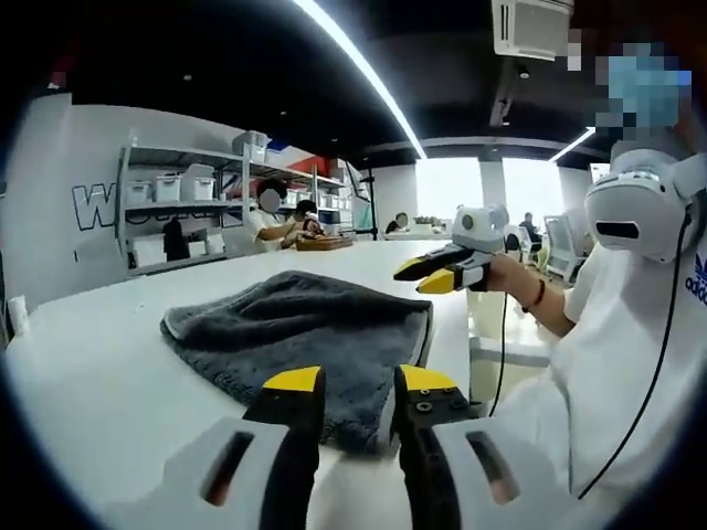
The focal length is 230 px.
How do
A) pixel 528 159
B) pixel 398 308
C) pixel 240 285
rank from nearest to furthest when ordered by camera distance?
pixel 398 308
pixel 240 285
pixel 528 159

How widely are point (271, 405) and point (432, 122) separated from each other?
484.2 cm

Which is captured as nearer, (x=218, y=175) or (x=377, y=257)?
(x=377, y=257)

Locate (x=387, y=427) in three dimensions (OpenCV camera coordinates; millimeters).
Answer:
(18, 98, 115)

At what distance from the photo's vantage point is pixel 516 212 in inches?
190.16

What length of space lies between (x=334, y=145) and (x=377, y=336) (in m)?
5.11

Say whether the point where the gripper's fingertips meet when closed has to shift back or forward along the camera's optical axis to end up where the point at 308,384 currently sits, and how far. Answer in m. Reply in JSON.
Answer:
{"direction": "back", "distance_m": 0.036}

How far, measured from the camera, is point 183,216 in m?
2.25

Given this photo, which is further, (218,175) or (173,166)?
(218,175)

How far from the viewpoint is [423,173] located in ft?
18.60

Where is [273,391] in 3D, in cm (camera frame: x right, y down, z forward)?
(-3.5, 5.3, 8.2)

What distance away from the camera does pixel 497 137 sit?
4024mm

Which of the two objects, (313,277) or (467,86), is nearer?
(313,277)

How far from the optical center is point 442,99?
289.5cm

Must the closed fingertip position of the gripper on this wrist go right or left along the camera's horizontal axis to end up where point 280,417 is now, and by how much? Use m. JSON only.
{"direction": "left", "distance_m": 0.025}

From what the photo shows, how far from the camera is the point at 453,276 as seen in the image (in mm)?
247

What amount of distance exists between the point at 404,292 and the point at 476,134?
5.23m

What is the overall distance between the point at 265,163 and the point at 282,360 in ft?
10.21

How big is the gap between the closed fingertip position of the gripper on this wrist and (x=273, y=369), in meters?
0.10

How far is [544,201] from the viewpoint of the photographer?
173.33 inches

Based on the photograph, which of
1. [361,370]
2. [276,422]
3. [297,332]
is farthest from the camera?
[297,332]

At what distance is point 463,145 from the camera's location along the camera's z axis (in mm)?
4767

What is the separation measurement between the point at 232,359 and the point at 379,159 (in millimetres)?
6285

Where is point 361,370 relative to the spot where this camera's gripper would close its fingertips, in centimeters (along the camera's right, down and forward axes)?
(0.6, 3.8, 5.7)

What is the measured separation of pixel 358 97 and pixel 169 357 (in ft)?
12.09

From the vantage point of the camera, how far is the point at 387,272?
680 millimetres

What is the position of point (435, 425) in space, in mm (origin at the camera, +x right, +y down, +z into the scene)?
(28, 57, 65)
